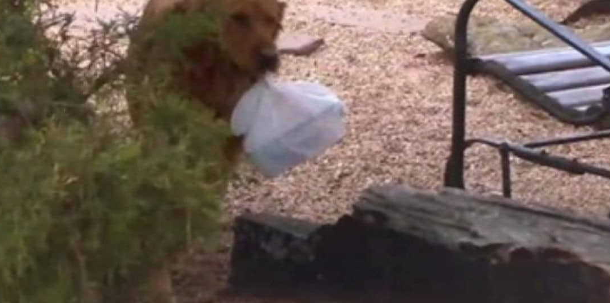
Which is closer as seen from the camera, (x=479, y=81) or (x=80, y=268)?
(x=80, y=268)

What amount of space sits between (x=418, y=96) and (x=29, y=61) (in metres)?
8.11

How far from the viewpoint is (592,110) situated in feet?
27.5

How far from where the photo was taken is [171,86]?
17.6 feet

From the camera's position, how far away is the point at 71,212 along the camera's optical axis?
4185 millimetres

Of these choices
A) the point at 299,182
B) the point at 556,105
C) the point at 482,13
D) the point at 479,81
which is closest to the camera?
the point at 556,105

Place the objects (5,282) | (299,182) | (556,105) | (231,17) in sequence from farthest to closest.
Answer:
(299,182), (556,105), (231,17), (5,282)

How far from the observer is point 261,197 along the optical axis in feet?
32.6

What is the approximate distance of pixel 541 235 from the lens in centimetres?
709

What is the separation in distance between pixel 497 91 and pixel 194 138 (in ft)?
27.1

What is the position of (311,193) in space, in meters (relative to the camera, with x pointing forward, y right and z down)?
(10.08, 0.02, 0.13)

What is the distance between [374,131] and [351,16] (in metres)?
4.65

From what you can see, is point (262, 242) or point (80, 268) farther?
point (262, 242)

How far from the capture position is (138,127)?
4.73 m

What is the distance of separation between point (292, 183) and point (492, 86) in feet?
10.00

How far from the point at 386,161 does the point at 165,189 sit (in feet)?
21.8

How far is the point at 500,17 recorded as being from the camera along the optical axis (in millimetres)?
16468

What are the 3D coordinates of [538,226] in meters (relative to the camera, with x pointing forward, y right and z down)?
(7.24, 0.51, 0.16)

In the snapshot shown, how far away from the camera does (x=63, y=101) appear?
498 centimetres

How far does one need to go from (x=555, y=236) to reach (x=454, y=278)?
24 centimetres

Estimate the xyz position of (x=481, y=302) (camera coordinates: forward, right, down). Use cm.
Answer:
(712, 38, 32)

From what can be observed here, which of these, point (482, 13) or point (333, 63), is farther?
point (482, 13)

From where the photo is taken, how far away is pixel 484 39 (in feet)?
45.6
